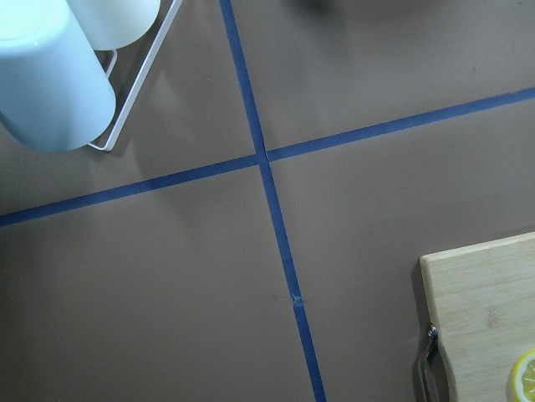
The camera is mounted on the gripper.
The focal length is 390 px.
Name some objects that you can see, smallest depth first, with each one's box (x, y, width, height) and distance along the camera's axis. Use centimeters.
light blue cup: [0, 0, 115, 152]; 22.5 cm
white cup: [68, 0, 92, 50]; 24.5 cm
wooden cutting board: [420, 233, 115, 169]; 34.7 cm
yellow lemon slice: [512, 349, 23, 53]; 34.7 cm

